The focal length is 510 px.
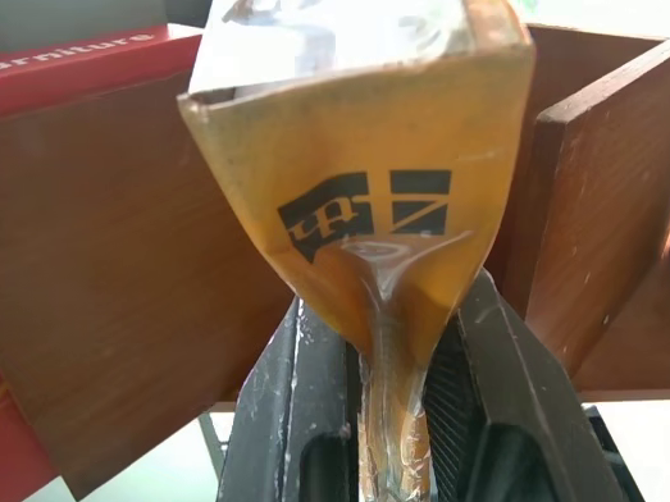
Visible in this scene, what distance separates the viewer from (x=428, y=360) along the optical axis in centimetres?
7.0

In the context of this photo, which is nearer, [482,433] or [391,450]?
[482,433]

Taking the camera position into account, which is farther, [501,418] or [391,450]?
[391,450]

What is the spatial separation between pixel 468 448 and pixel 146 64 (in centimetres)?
16.8

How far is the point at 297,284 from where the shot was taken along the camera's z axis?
0.204ft

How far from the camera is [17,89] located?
6.13 inches

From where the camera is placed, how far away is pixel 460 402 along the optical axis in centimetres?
6.4

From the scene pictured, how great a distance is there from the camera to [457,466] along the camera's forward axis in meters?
0.066

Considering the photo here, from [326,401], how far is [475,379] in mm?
19

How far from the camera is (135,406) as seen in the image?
0.232 meters

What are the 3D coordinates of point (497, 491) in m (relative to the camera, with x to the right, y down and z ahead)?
(0.020, 0.030, 0.062)

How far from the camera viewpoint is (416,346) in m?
0.067

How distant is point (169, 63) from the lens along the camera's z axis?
0.598 feet

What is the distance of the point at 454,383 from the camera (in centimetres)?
6.6

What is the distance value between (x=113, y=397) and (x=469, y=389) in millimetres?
202

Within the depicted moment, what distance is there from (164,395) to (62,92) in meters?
0.144

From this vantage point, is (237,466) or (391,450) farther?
(391,450)

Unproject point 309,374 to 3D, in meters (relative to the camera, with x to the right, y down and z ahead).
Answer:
(-0.003, 0.016, 0.066)

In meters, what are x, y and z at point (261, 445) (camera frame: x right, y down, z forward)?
(-0.009, 0.023, 0.059)

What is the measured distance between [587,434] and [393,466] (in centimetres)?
3.7
